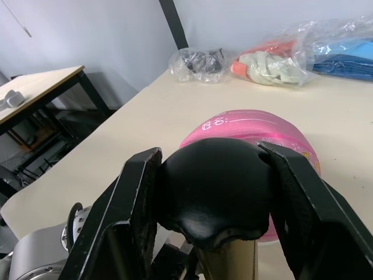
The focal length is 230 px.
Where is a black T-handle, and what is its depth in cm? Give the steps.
Location: (212, 187)
Opposite edges: (156, 187), (272, 200)
Apparent size = sqrt((272 - 156)^2 + (200 - 187)^2) = 117 px
True size: about 3.9 cm
Depth = focal length * true size / apparent size = 230 * 3.9 / 117 = 7.7 cm
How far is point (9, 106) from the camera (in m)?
1.152
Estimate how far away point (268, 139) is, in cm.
24.3
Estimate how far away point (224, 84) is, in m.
0.658
